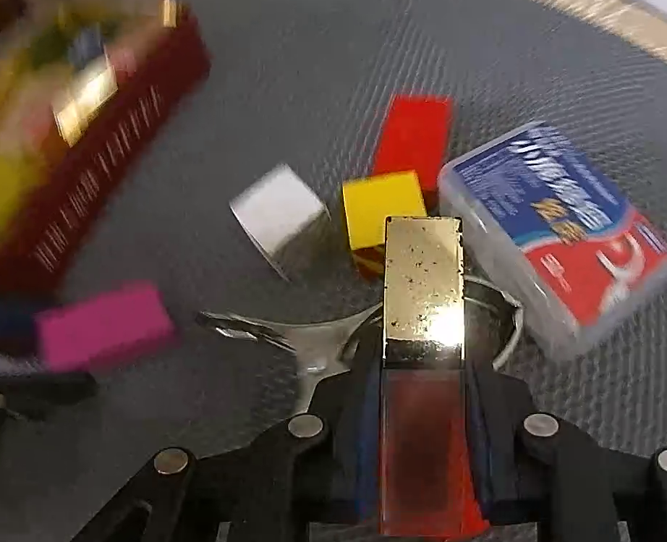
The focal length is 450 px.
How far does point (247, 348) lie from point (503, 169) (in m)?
0.129

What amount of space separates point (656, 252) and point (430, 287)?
9.7 cm

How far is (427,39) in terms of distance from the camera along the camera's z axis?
0.250 m

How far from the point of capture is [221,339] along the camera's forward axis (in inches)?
7.53

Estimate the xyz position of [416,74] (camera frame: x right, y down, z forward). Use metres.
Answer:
(0.045, -0.114, 0.237)

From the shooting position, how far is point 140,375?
191 mm

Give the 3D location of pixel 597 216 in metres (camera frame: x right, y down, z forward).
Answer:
(0.098, -0.019, 0.145)

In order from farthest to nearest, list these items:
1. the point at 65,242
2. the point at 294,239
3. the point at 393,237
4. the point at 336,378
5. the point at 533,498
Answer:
the point at 65,242, the point at 294,239, the point at 393,237, the point at 336,378, the point at 533,498

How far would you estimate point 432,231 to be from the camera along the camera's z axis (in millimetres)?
114

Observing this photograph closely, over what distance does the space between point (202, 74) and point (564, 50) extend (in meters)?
0.240

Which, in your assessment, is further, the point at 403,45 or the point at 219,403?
the point at 403,45

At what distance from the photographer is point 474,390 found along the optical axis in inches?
3.34

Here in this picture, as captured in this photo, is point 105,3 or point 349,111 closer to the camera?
point 349,111

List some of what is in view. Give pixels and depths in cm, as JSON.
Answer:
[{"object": "gold cap", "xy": [425, 286], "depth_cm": 11.0}]

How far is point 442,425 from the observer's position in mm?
98

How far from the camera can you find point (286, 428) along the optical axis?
8.0cm

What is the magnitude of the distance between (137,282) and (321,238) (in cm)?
10.2

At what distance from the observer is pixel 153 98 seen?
0.808 ft
